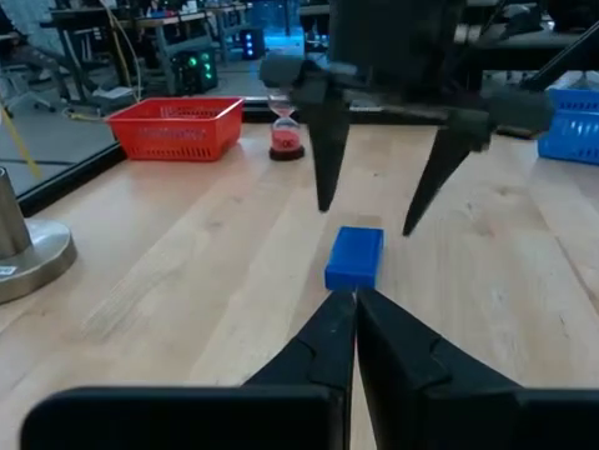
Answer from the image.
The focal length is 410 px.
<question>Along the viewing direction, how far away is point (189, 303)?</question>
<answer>Approx. 28.0 centimeters.</answer>
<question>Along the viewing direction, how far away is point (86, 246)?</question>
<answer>Approx. 35.7 centimeters.</answer>
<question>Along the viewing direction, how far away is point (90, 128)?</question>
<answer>Approx. 355.5 centimeters.</answer>
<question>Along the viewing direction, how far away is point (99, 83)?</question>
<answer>Approx. 405.3 centimeters.</answer>
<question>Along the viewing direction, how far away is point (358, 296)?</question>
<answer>Approx. 9.7 centimeters.</answer>
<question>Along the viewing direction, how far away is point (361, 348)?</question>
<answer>Approx. 9.0 centimeters.</answer>
